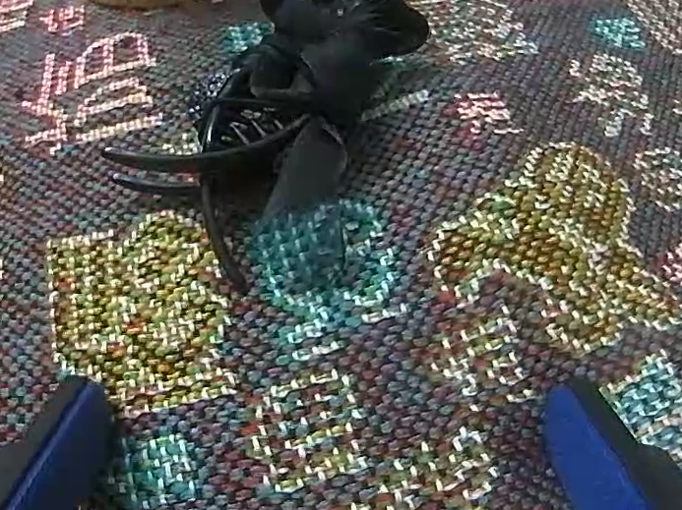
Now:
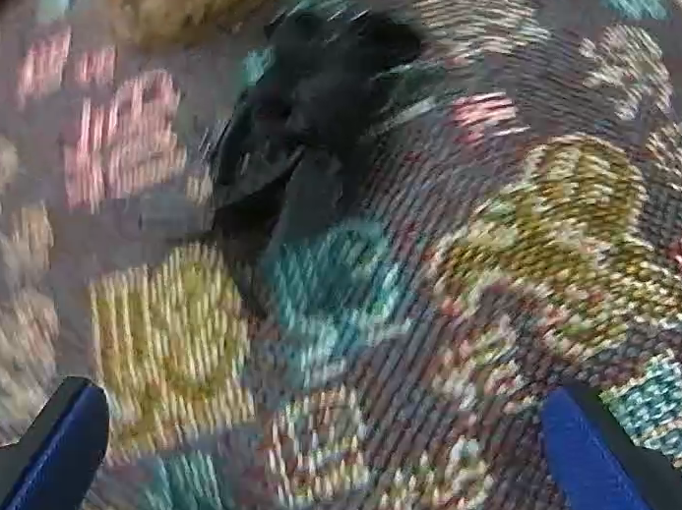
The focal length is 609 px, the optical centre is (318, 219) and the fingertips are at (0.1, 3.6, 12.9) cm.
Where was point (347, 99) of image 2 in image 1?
[355, 74]
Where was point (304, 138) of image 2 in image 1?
[309, 105]
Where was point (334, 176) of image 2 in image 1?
[337, 148]
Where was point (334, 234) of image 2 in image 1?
[323, 213]
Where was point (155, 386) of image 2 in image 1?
[118, 357]
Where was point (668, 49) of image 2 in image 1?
[648, 79]
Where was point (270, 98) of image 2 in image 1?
[272, 63]
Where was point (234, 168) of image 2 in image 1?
[225, 133]
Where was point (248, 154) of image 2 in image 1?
[240, 120]
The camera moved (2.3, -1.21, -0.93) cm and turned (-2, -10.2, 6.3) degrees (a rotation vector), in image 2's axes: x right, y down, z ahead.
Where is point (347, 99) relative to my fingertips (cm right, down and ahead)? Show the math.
Same point in image 1: (355, 74)
Lens distortion: small
Corrected for the turn = (355, 74) rotated by (2, 10.2, -6.3) degrees = (449, 38)
Disparity in x = 449 − 347 = 102 px
Pixels from centre = 449 − 318 = 131 px
Depth = (focal length × move right − pixels from centre × move ahead) / disparity = (609 × 2.3 − 131 × (-0.93)) / 102 = (1400.7 − (-121.83)) / 102 = 1522.53 / 102 = 14.9 cm
Right of the camera = (x − centre x) × depth / focal length = (347 − 318) × 14.9 / 609 = 0.7 cm
Down from the camera = (y − centre y) × depth / focal length = (99 − 219) × 14.9 / 609 = -2.9 cm
From the fingertips = (right, down, depth) − fingertips = (0.7, -2.9, 14.9) − (0.1, 3.6, 12.9) = (0.6, -6.5, 2.0) cm
If I closed now, would that point be between the fingertips? no
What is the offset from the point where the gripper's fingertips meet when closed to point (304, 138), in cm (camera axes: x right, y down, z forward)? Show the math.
Same point in image 1: (309, 105)
Lens distortion: small
Corrected for the turn = (309, 105) rotated by (2, 10.2, -6.3) degrees = (404, 77)
Disparity in x = 404 − 304 = 100 px
Pixels from centre = 404 − 318 = 86 px
Depth = (focal length × move right − pixels from centre × move ahead) / disparity = (609 × 2.3 − 86 × (-0.93)) / 100 = (1400.7 − (-79.98)) / 100 = 1480.68 / 100 = 14.8 cm
Right of the camera = (x − centre x) × depth / focal length = (304 − 318) × 14.8 / 609 = -0.3 cm
Down from the camera = (y − centre y) × depth / focal length = (138 − 219) × 14.8 / 609 = -2.0 cm
From the fingertips = (right, down, depth) − fingertips = (-0.3, -2.0, 14.8) − (0.1, 3.6, 12.9) = (-0.4, -5.6, 1.9) cm
If I closed now, would that point be between the fingertips? no
